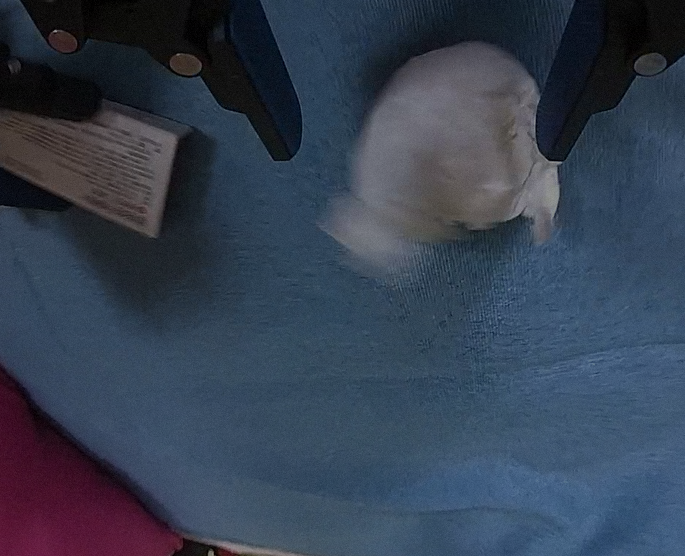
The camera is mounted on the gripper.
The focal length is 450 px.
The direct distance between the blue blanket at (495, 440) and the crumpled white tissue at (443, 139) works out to seventeen centimetres.
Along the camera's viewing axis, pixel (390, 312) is eighteen centimetres out.
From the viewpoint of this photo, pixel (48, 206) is nineteen centimetres away.
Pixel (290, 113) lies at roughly eleven centimetres from the camera.
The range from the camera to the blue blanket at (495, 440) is twenty-two centimetres.
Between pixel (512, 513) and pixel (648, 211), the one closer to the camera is pixel (648, 211).
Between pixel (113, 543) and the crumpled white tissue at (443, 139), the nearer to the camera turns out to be the crumpled white tissue at (443, 139).
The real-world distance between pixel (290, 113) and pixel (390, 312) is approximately ten centimetres.
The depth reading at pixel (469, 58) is eleven centimetres.
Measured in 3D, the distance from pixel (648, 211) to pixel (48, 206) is twenty-six centimetres.
